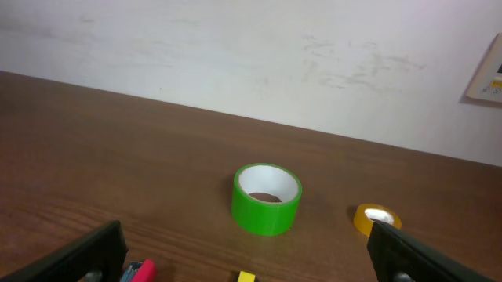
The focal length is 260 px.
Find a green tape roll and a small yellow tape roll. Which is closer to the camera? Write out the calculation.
Green tape roll: at (265, 218), depth ≈ 30.5 cm
Small yellow tape roll: at (370, 211), depth ≈ 35.8 cm
Compare the depths: 30.5 < 35.8
Closer: green tape roll
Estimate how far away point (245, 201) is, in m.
0.307
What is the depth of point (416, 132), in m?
0.579
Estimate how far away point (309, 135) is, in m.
0.592
